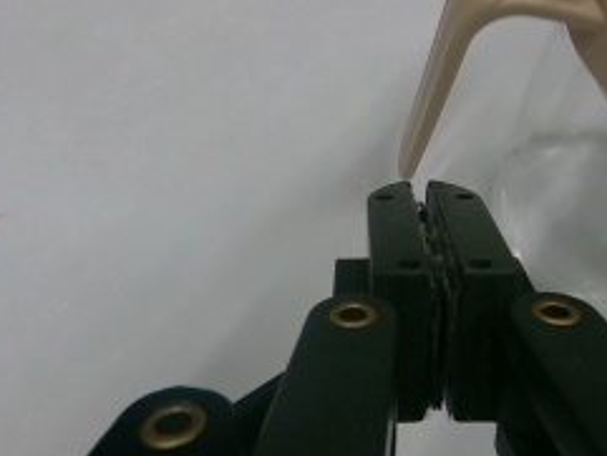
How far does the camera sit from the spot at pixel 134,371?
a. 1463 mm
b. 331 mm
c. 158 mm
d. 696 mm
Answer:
c.
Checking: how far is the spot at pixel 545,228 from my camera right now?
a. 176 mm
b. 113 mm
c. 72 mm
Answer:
a.
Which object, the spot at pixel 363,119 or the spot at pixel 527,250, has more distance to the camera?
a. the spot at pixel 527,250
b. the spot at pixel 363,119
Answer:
b.
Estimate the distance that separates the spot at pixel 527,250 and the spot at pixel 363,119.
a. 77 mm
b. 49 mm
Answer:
a.
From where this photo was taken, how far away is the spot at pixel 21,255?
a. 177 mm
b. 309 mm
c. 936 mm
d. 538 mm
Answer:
a.
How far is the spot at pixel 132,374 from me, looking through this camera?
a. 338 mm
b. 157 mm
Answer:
b.
